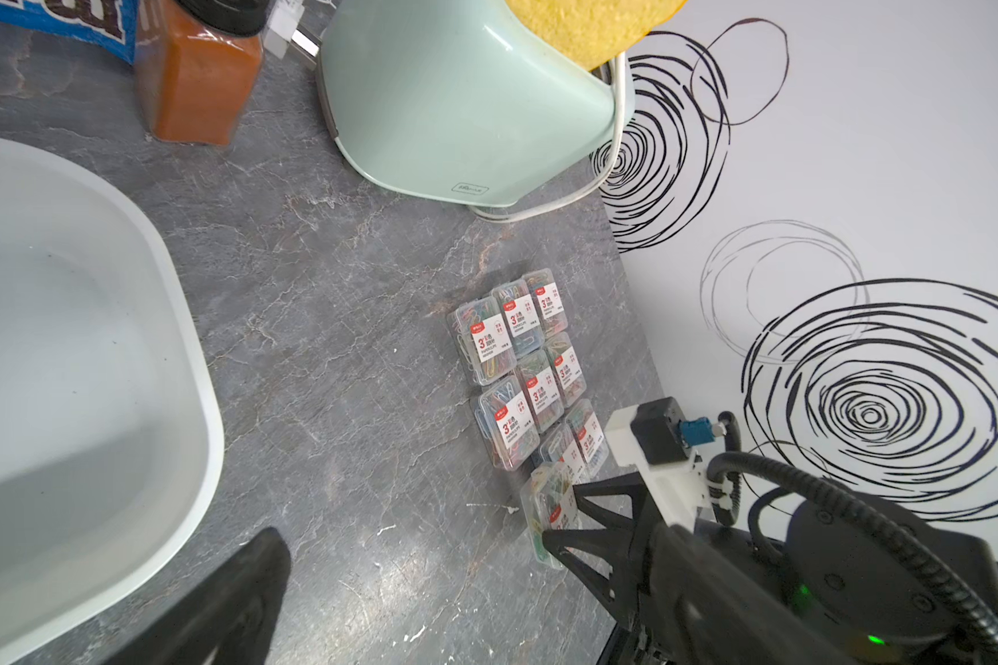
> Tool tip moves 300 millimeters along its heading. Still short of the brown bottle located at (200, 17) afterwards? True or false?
False
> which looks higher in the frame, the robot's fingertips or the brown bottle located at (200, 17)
The brown bottle located at (200, 17).
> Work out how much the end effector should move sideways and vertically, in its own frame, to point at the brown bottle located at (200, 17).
11.8 centimeters left and 12.5 centimeters up.
